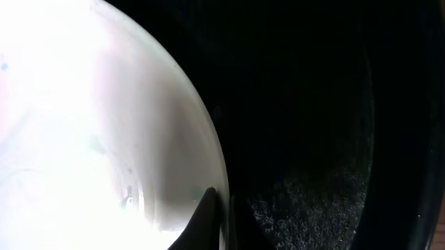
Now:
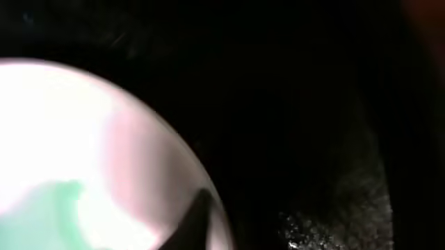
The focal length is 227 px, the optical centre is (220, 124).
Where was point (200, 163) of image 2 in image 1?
[201, 102]
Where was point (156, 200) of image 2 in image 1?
[147, 131]
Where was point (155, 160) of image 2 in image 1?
[155, 89]
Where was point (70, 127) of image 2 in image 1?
[65, 34]
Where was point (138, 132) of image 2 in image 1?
[143, 57]
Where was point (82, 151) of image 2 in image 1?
[74, 63]
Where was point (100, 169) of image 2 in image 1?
[91, 87]
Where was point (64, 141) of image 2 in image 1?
[54, 48]
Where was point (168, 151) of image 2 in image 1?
[171, 83]
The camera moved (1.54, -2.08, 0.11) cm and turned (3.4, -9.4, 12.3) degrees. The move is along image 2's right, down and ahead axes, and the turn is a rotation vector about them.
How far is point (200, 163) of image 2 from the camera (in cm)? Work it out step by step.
In image 1: (201, 102)
Lens distortion: small
With the camera's turn undone = (201, 102) rotated by (-3.4, 9.4, -12.3) degrees = (235, 116)
Shift in y = 116 − 163 = -47 px
Pixels from centre = 116 − 124 = -8 px
Depth = (focal length × move down − pixels from centre × move ahead) / shift = (227 × (-2.08) − (-8) × 0.11) / (-47) = (-472.16 − (-0.88)) / (-47) = -471.28 / (-47) = 10.0 cm
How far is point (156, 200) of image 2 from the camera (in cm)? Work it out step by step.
In image 1: (147, 131)
Lens distortion: small
With the camera's turn undone = (147, 131) rotated by (-3.4, 9.4, -12.3) degrees = (190, 155)
Shift in y = 155 − 200 = -45 px
Pixels from centre = 155 − 124 = 31 px
Depth = (focal length × move down − pixels from centre × move ahead) / shift = (227 × (-2.08) − 31 × 0.11) / (-45) = (-472.16 − 3.41) / (-45) = -475.57 / (-45) = 10.6 cm
